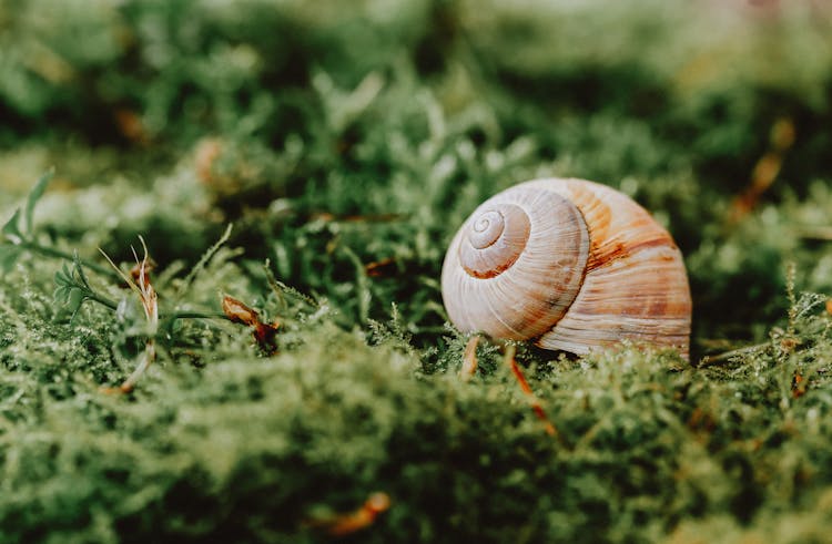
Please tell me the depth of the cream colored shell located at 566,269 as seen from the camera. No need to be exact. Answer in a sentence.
In this image, the depth of the cream colored shell located at 566,269 is roughly 117 mm.
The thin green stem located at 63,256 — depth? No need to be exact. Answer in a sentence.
The distance from the camera to the thin green stem located at 63,256 is 111 mm.
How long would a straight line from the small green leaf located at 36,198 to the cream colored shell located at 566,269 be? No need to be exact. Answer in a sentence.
Going straight from the small green leaf located at 36,198 to the cream colored shell located at 566,269 covers 82 mm.
